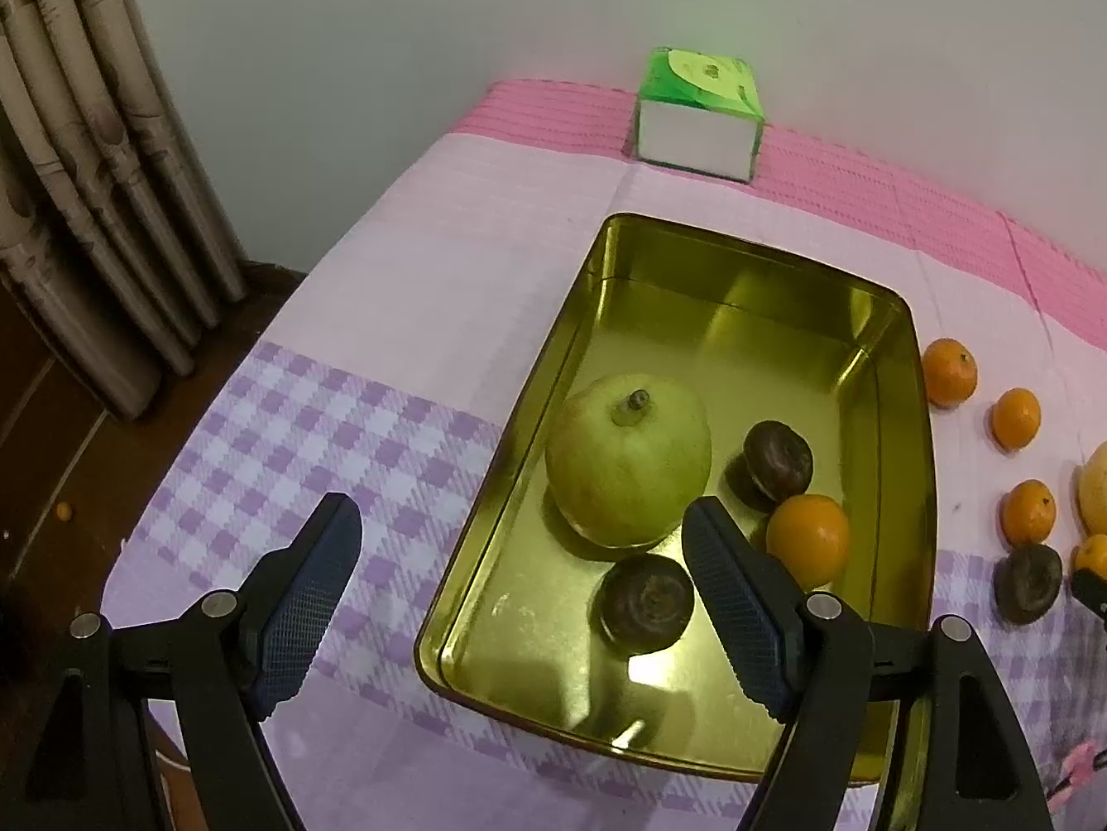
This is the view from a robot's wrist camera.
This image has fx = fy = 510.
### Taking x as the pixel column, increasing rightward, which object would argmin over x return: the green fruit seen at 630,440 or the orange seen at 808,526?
the green fruit

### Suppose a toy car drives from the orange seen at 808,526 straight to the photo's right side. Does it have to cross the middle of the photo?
no

